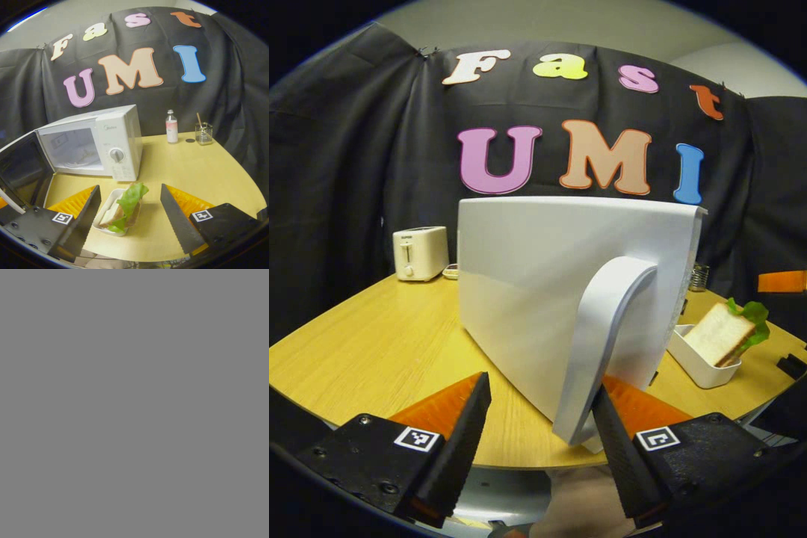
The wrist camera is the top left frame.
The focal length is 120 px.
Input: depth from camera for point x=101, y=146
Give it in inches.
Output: Maybe 13.5 in.
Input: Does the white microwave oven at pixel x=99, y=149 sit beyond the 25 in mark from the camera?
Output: No
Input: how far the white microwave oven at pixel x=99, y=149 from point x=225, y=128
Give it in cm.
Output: Looks like 82.1 cm.
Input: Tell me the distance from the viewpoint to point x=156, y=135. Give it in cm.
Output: Roughly 77.1 cm.
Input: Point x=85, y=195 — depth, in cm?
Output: That's 10.5 cm.
